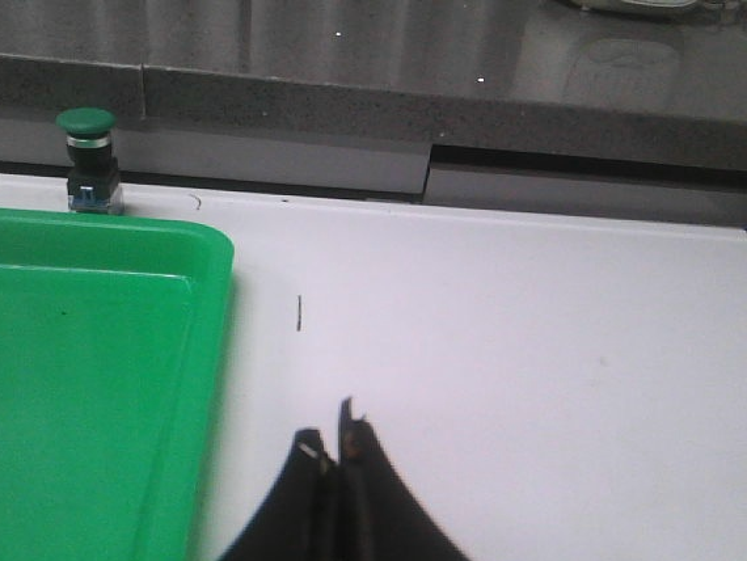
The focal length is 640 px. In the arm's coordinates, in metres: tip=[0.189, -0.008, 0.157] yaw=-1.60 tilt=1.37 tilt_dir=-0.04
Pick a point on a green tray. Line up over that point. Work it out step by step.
Green tray: pixel (41, 395)
Going straight down, the gripper lands: below the image
Error right in the image ≈ -0.135 m
Error up in the image ≈ 0.159 m
Image right, in the arm's axes = (cos(yaw), sin(yaw)) = (cos(-1.60), sin(-1.60)) = (-0.029, -1.000)
Image up, in the arm's axes = (-sin(yaw), cos(yaw)) = (1.000, -0.029)
Move = error right × image right + error up × image up = -0.135 × (-0.029, -1.000) + 0.159 × (1.000, -0.029) = (0.163, 0.130) m
Target = tip + move = (0.189, -0.008) + (0.163, 0.130) = (0.352, 0.122) m
Distance to move = √(0.163² + 0.130²) = 0.208 m
Lined up to begin with (within 0.02 m)? 0.208 ≥ 0.02, so no
